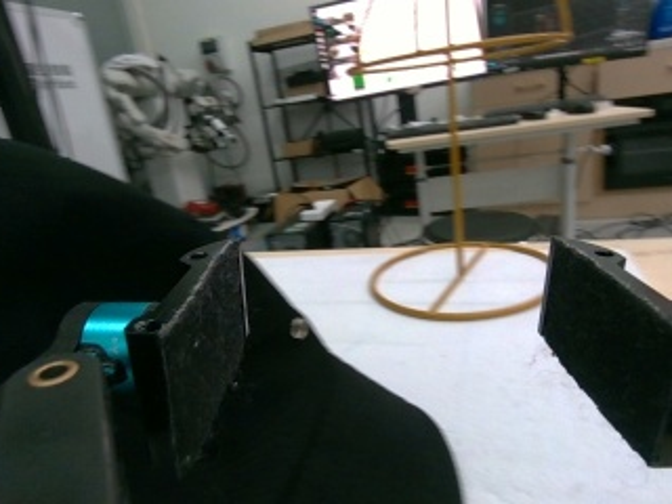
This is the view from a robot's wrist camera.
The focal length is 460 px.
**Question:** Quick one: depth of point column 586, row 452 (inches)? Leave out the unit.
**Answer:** 8

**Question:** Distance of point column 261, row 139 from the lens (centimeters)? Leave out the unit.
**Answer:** 335

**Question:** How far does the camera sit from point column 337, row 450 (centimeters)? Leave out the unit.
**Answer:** 17

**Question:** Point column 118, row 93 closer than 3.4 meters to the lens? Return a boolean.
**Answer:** True

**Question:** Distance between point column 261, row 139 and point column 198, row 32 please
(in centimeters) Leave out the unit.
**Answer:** 86

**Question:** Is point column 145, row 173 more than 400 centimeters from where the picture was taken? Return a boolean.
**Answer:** False

